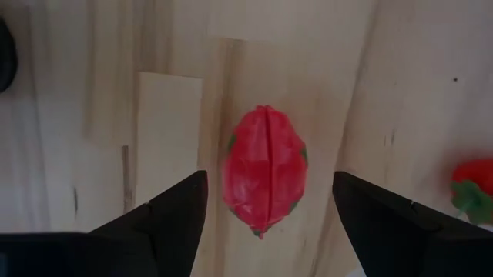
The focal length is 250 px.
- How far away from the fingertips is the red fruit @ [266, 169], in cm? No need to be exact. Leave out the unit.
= 1
